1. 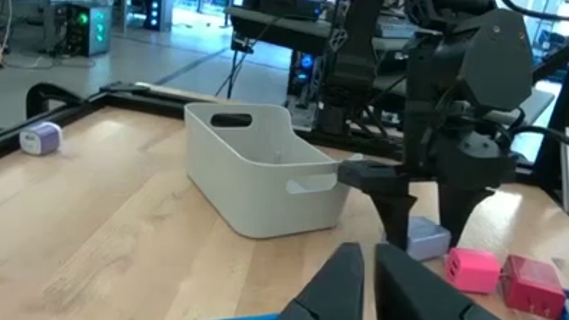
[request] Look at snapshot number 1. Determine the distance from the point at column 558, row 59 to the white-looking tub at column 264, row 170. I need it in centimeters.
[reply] 53.7 cm
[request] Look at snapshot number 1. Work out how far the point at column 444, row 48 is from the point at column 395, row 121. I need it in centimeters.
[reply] 50.0 cm
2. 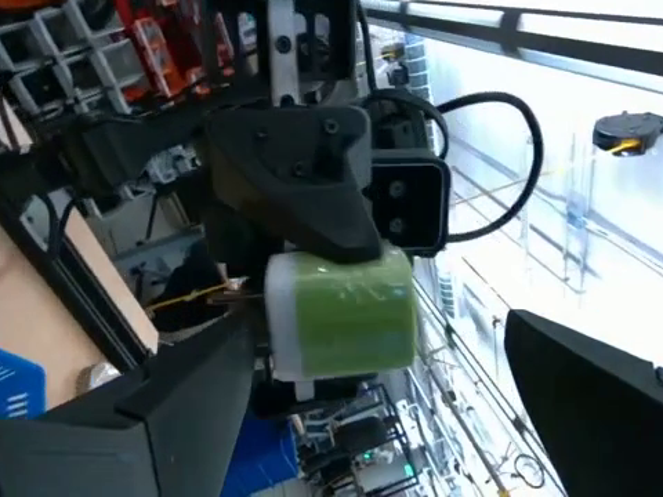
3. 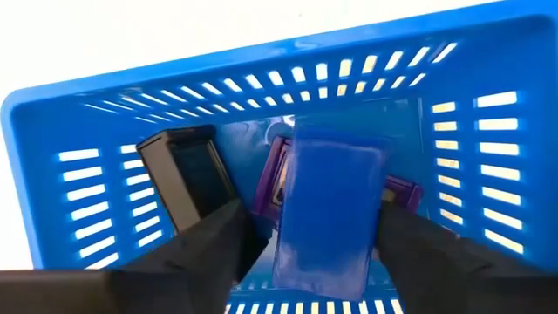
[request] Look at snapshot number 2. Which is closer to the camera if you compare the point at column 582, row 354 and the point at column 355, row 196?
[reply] The point at column 582, row 354
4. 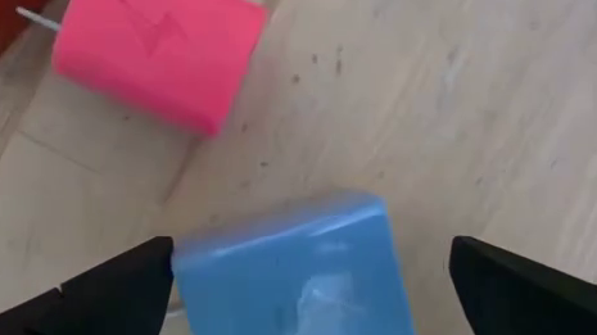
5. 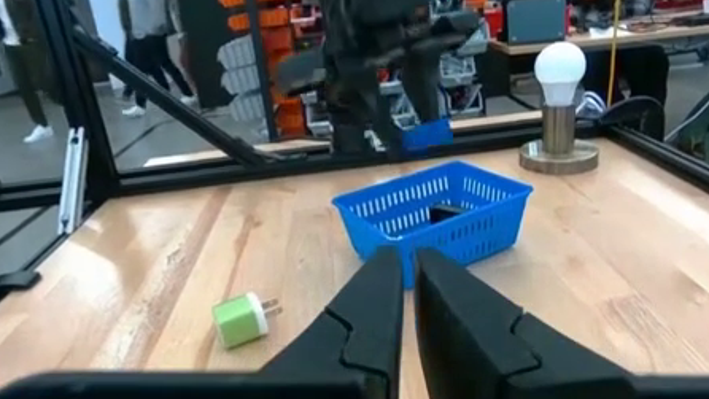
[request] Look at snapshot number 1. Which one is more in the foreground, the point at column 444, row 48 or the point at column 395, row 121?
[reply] The point at column 444, row 48
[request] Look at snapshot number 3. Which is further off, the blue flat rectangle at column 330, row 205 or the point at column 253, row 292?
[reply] The point at column 253, row 292
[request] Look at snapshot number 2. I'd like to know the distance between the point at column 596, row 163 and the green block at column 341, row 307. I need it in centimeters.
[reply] 274.3 cm
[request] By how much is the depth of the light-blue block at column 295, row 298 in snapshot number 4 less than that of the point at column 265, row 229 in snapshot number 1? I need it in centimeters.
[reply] 36.1 cm
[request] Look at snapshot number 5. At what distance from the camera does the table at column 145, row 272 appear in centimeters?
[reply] 51.8 cm
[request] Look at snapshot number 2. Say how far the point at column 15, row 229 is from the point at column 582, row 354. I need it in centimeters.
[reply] 57.6 cm
